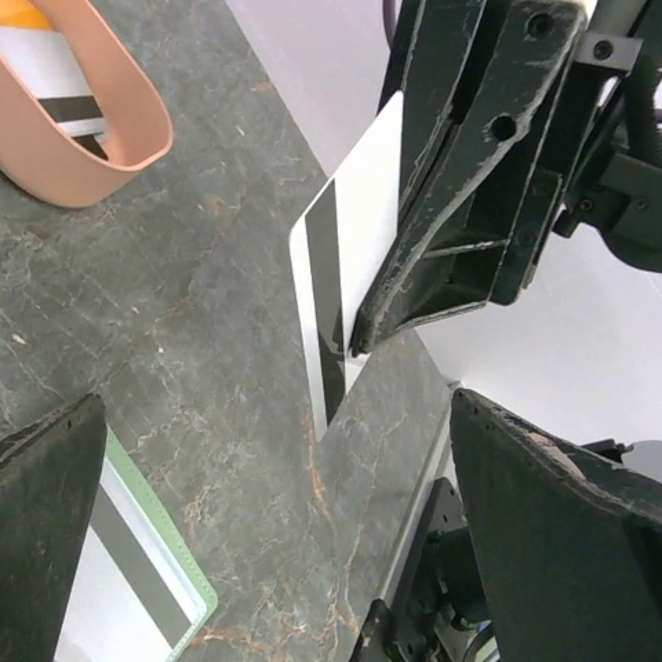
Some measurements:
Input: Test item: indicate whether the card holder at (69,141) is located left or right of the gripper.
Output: Left.
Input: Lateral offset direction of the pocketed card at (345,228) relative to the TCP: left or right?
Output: Right.
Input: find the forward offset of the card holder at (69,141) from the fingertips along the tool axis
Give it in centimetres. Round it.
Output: About 14 cm.
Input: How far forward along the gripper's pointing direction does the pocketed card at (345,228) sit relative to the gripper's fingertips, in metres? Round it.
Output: About 0.03 m.
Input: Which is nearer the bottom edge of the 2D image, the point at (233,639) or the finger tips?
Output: The point at (233,639).
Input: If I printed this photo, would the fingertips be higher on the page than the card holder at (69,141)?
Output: No.
